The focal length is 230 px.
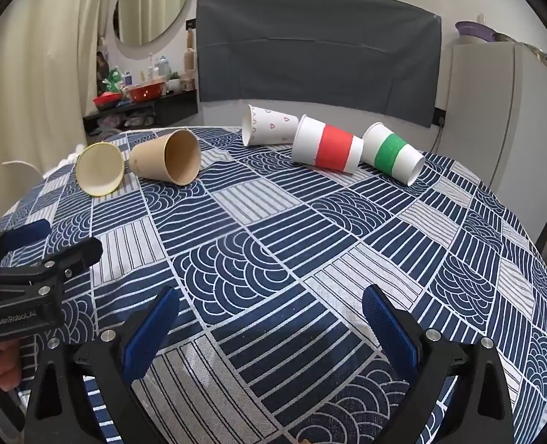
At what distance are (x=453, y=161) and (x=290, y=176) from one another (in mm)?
406

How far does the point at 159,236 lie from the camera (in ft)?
0.626

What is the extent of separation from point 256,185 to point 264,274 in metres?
0.138

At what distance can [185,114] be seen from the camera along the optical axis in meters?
0.958

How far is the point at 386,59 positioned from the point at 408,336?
3.560 ft

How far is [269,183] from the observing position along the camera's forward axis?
0.277 m

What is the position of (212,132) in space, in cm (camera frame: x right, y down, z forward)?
(-13.4, -20.0, 46.6)

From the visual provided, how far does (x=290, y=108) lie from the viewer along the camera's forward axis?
0.957 meters

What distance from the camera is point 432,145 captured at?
868mm

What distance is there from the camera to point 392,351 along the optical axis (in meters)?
0.072

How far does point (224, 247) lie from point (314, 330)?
0.098m

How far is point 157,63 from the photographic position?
87.2 cm

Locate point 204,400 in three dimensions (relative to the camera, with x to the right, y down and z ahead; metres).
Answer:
(-0.036, 0.095, 0.089)

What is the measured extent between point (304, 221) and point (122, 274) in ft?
0.563

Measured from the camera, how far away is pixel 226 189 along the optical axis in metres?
0.261

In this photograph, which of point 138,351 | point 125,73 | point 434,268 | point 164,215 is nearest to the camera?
point 138,351

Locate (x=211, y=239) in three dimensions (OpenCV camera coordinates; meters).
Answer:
(-0.054, 0.015, 0.192)

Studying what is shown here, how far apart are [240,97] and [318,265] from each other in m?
1.039

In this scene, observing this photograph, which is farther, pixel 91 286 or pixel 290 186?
pixel 290 186

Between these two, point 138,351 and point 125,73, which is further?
point 125,73

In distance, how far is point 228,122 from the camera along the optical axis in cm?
105.9

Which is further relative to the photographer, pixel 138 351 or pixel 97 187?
pixel 97 187

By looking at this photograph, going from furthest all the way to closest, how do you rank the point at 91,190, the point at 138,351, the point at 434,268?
the point at 91,190 → the point at 434,268 → the point at 138,351
